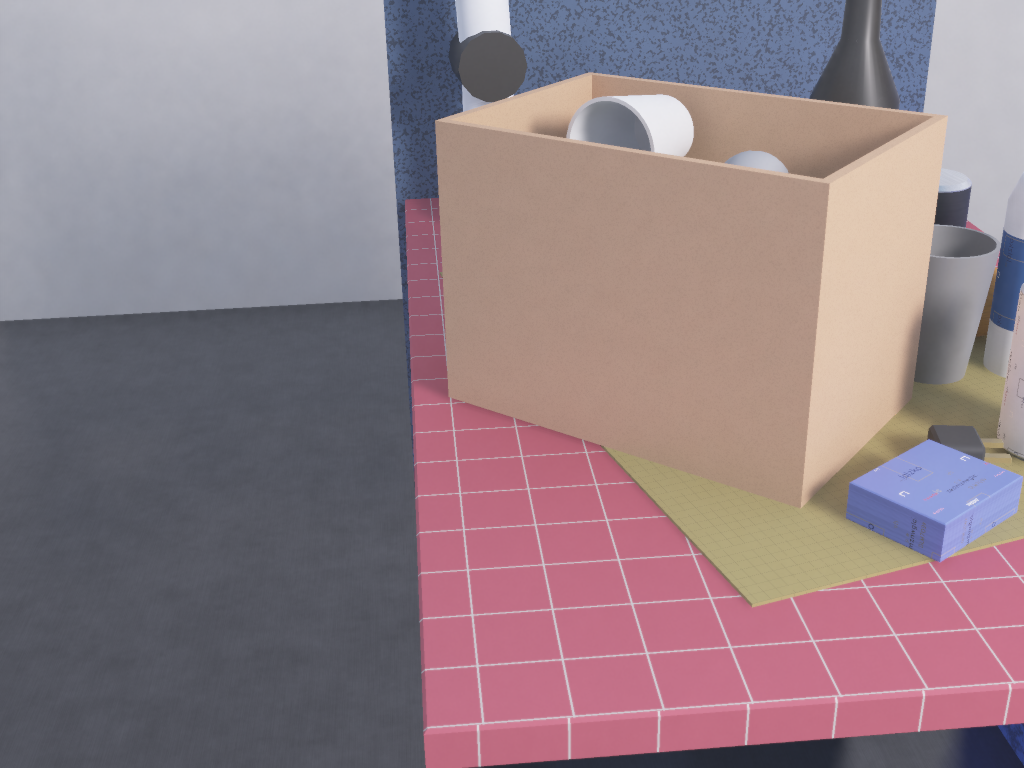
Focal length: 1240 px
Question: From the camera, how far is pixel <201, 714> in cm? A rough figure will do.
Answer: About 185 centimetres

Question: What's the depth to the box at <933, 499> in cm? A rough figure will do.
Answer: About 77 centimetres

Question: Please report the distance between the lens and pixel <89, 38>. Give it in cm. A rough figure will do.
Answer: About 302 centimetres

Question: Say the depth of pixel <445, 30>. Give it in cm. A rough figure will do.
Answer: About 140 centimetres

Question: How much distance separates the camera from pixel <549, 129> in cm? A rough figure will do.
Answer: About 99 centimetres

Question: Can you tell how far pixel <585, 406> is from the camera in cm? A rough figure will do.
Answer: About 90 centimetres

Question: which is deeper pixel <77, 33> or pixel <707, 339>
Answer: Pixel <77, 33>

Question: How far is pixel <77, 33> located from the box at <933, 499> in cm? A rough figure will do.
Answer: About 276 centimetres

